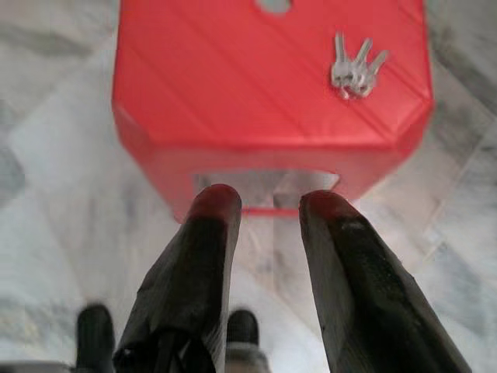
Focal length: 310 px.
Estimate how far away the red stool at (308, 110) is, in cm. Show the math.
True size ≈ 26.1 cm
Endpoints: (112, 110), (430, 110)
Size in the image = 430 - 112 = 318 px
Depth = focal length · true size / size in the image = 310 · 26.1 / 318 = 25.4 cm
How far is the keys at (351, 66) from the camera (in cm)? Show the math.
True size ≈ 3.8 cm
Endpoints: (333, 63), (377, 72)
Size in the image = √((377 - 333)² + (72 - 63)²) = 45 px
Depth = focal length · true size / size in the image = 310 · 3.8 / 45 = 26.2 cm
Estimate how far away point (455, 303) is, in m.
0.650
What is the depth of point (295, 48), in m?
0.261
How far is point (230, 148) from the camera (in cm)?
24.8
